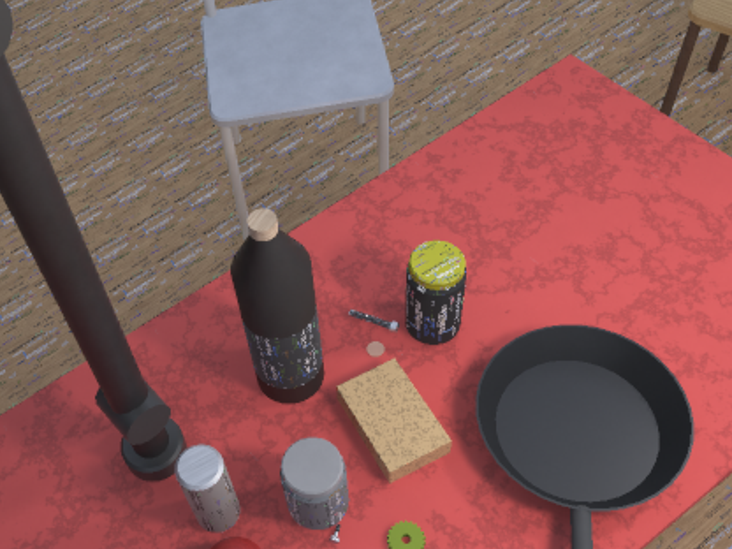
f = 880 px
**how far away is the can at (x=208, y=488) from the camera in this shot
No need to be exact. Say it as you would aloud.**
ninety centimetres

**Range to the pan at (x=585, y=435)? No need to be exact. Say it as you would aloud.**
one hundred seven centimetres

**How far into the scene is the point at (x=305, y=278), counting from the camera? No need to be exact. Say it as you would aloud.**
ninety-three centimetres

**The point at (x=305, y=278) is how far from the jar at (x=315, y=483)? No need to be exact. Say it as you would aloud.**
twenty-two centimetres

